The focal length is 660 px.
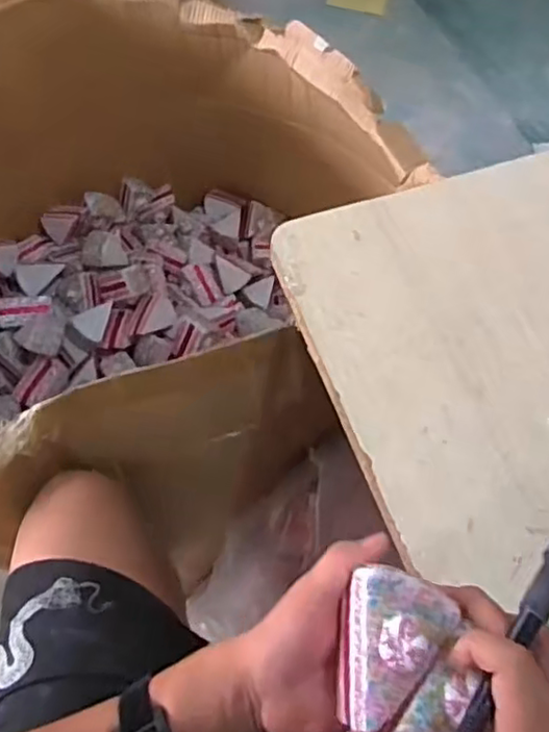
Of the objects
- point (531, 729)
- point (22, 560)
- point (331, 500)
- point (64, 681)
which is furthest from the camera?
point (331, 500)

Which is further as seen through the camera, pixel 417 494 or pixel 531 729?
pixel 417 494

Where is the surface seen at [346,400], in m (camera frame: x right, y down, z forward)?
(0.072, 0.032, 0.649)

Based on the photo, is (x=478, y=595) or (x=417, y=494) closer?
(x=478, y=595)

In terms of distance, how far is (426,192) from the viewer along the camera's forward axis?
77.9cm

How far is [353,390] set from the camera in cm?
65.4

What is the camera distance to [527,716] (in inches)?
13.54

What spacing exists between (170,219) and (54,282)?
1.008 ft

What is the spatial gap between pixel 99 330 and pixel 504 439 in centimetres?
74.6

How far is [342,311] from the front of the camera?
699mm

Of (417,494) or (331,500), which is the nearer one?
(417,494)

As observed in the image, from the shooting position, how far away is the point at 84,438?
763mm

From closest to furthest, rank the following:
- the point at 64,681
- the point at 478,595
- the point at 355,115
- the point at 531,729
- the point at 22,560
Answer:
1. the point at 531,729
2. the point at 478,595
3. the point at 64,681
4. the point at 22,560
5. the point at 355,115

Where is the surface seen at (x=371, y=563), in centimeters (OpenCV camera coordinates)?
(6.0, 12.0, 40.7)

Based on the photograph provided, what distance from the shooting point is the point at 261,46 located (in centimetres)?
105.5

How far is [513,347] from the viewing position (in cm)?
69.1

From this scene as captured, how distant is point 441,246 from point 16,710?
23.86 inches

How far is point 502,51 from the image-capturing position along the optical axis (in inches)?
80.17

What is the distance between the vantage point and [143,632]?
589mm

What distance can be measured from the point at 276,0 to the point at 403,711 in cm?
241.3

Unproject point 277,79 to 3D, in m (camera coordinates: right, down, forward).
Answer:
(0.007, -0.505, 1.128)

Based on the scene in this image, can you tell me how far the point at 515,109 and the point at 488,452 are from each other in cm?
149.7

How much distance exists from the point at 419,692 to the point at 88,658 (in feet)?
1.029
